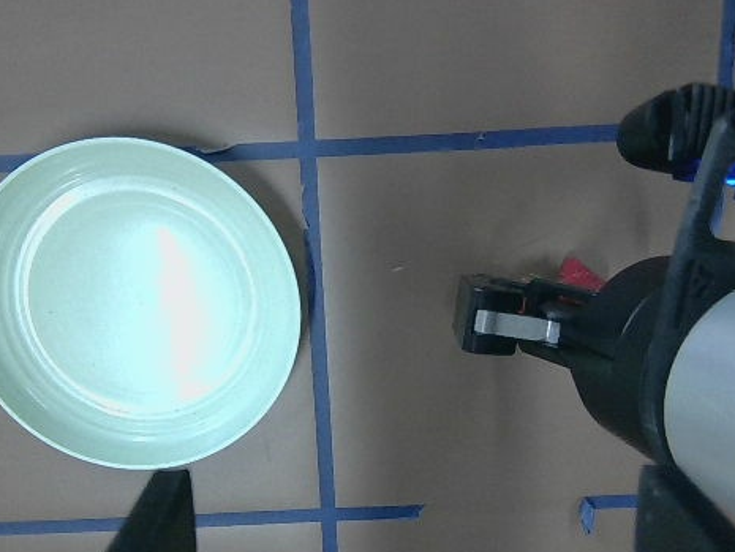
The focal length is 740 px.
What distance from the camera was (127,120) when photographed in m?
0.42

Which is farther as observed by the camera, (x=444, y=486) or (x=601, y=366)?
(x=444, y=486)

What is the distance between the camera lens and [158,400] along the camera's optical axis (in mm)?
455

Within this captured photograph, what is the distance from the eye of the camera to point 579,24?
41.7 centimetres

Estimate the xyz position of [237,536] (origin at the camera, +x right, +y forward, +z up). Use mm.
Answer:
(-86, 482, -173)

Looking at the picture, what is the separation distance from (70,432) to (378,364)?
0.19 meters

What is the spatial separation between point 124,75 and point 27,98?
0.188 feet

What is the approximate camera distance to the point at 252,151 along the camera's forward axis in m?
0.43

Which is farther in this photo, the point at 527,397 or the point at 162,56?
the point at 527,397

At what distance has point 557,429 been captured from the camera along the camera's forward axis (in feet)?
1.54

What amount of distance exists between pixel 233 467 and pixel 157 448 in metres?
0.05

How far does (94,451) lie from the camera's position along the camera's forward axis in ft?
1.47

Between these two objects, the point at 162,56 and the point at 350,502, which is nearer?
the point at 162,56

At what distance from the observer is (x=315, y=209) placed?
43.7 cm

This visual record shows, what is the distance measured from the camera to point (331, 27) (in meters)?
0.42

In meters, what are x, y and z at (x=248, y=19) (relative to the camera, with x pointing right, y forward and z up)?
(-0.066, 0.414, 0.141)

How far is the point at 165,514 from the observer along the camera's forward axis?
0.401 ft

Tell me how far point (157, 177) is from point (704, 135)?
28.6 centimetres

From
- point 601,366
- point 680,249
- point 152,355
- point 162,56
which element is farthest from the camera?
point 152,355

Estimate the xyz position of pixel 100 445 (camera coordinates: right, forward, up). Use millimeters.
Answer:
(-165, 450, -104)

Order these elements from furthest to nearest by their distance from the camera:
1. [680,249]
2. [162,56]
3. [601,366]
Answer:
1. [162,56]
2. [601,366]
3. [680,249]

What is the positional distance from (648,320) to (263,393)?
0.841 ft

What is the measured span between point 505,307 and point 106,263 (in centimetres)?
24.3
